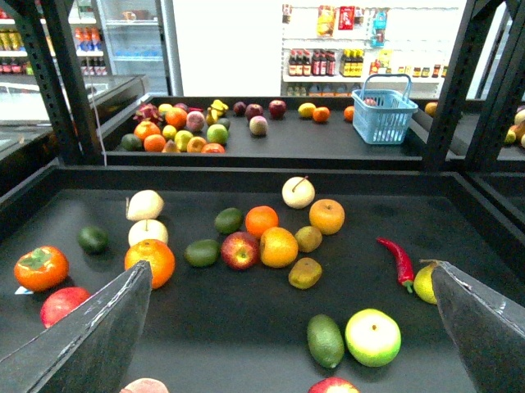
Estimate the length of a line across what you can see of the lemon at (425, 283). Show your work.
Actual span ≈ 6.3 cm
Edge pixels: (425, 267), (425, 300)
Span in pixels = 300 − 267 = 33 px
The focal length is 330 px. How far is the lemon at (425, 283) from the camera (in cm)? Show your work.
Depth = focal length × actual span ÷ span in pixels = 330 × 6.3 ÷ 33 = 63.0 cm
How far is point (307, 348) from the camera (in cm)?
53.6
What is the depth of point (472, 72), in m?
0.831
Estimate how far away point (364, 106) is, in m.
1.326
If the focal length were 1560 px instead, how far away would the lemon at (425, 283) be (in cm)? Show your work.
Depth = focal length × actual span ÷ span in pixels = 1560 × 6.3 ÷ 33 = 297.8 cm
